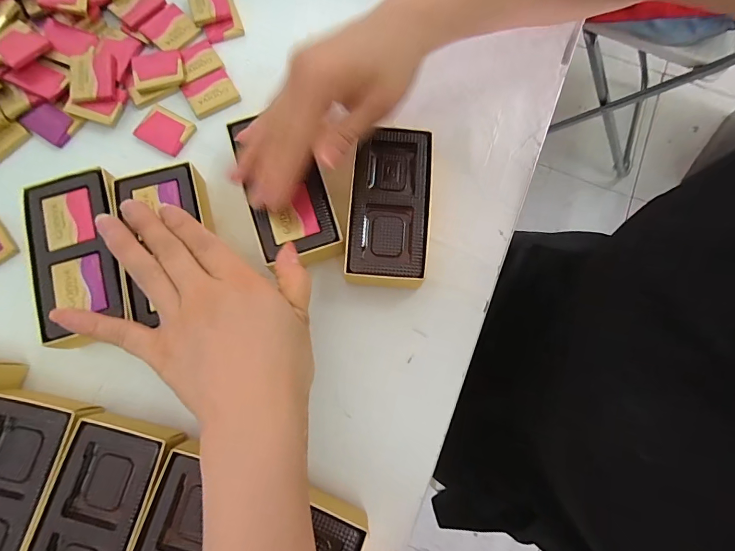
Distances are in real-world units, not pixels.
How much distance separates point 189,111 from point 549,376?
0.387m

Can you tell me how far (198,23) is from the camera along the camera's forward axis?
329mm

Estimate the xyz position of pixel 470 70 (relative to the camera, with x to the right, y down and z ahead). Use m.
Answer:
(0.089, -0.178, 0.334)

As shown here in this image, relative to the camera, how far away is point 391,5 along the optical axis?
0.231 metres

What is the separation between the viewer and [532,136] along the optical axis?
321 millimetres

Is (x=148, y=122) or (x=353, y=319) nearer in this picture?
(x=353, y=319)

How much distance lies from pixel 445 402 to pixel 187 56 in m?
0.347

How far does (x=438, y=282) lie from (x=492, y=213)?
2.85 inches

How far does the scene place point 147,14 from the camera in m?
0.329

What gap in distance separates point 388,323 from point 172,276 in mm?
146

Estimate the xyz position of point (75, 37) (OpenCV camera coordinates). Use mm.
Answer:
(-241, -196, 317)

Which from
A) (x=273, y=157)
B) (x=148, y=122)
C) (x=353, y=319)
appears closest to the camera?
(x=273, y=157)

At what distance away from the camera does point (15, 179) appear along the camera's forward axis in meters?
0.302

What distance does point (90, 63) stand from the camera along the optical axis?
0.308 meters

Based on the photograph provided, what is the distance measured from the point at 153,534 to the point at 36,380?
0.448 ft

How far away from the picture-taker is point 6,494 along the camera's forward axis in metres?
0.226

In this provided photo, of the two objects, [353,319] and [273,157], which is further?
[353,319]

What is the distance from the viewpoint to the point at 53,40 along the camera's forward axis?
314 mm

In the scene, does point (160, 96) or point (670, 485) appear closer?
point (670, 485)

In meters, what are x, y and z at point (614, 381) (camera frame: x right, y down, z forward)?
(0.195, 0.084, 0.302)

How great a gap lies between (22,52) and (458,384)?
41.7 cm

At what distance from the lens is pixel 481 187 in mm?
308

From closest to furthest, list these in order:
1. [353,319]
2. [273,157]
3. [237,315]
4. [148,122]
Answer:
[237,315], [273,157], [353,319], [148,122]
